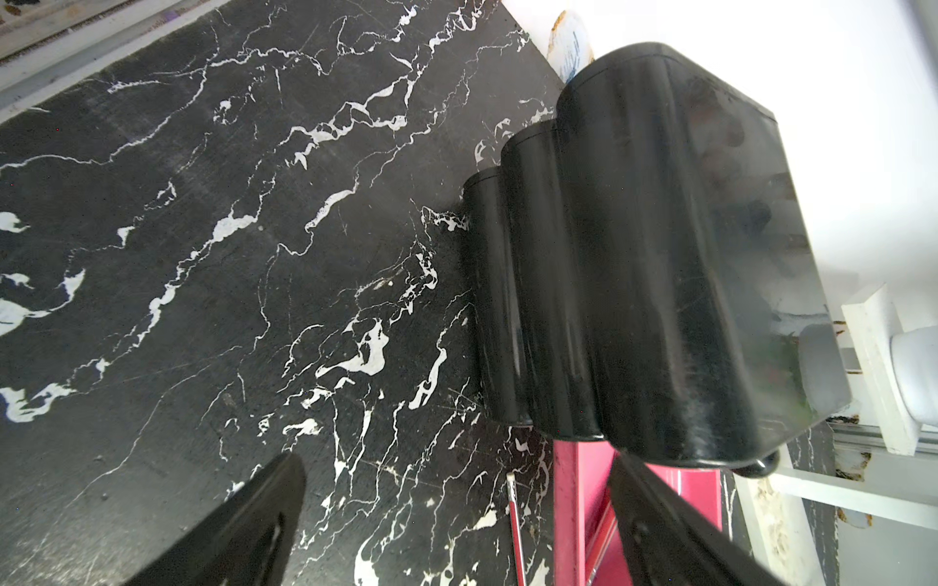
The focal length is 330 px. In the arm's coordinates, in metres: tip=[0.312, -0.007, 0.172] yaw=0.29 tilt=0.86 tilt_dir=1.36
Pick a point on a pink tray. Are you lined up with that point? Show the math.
Pink tray: pixel (581, 460)
Where the gripper would land if lowered vertically: (346, 419)
Error right in the picture ≈ 0.118 m
Error up in the picture ≈ -0.020 m
Picture right, in the arm's axes = (cos(yaw), sin(yaw)) = (cos(0.29), sin(0.29)) = (0.958, 0.286)
Picture up, in the arm's axes = (-sin(yaw), cos(yaw)) = (-0.286, 0.958)
Move = error right × picture right + error up × picture up = 0.118 × (0.958, 0.286) + (-0.020) × (-0.286, 0.958) = (0.119, 0.015) m
Goal = tip + move = (0.312, -0.007) + (0.119, 0.015) = (0.431, 0.008) m
Distance to move = √(0.119² + 0.015²) = 0.120 m
Lined up (within 0.02 m)? 0.120 ≥ 0.02, so no
